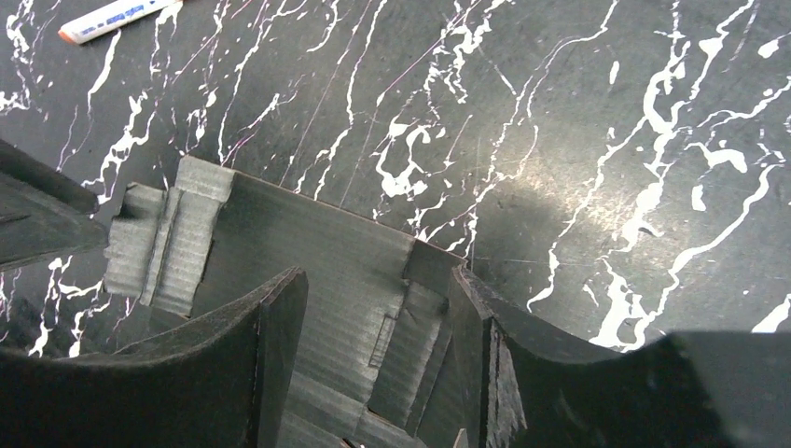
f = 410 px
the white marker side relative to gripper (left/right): Left.
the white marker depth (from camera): 26.5 cm.
